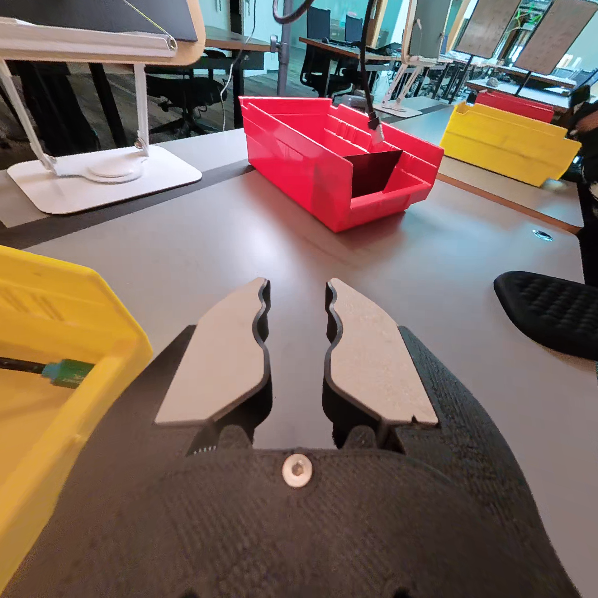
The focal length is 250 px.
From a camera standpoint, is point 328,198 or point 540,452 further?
point 328,198

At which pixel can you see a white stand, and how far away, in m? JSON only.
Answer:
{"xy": [106, 177], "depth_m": 0.373}

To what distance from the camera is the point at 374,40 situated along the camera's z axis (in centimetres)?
400.9

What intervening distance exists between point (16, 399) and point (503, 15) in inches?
111.86

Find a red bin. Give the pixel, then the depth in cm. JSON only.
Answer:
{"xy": [307, 168], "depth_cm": 35.7}

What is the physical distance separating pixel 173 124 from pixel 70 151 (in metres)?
1.324

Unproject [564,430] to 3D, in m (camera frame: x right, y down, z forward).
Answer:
(0.237, 0.118, 0.224)

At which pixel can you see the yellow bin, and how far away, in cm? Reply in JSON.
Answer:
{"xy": [64, 323], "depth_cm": 16.8}

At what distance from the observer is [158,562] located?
0.128ft

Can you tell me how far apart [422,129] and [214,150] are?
0.770 meters

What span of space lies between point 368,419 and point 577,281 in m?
0.530

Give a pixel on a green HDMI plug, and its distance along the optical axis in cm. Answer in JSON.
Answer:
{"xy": [68, 373], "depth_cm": 17.0}

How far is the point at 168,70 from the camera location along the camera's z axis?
5.960 ft

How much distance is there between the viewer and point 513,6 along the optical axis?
62.57 inches

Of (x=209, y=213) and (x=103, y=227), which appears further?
(x=209, y=213)

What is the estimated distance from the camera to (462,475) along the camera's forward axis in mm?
53

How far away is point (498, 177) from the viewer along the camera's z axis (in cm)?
63.8

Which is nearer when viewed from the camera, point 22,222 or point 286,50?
point 22,222

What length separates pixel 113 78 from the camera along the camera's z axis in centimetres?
307.7

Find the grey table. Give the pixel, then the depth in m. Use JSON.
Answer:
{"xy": [226, 258], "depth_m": 0.309}

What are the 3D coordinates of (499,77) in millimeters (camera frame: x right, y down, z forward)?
(2334, -2581, 2926)

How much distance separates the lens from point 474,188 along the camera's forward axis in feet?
1.866
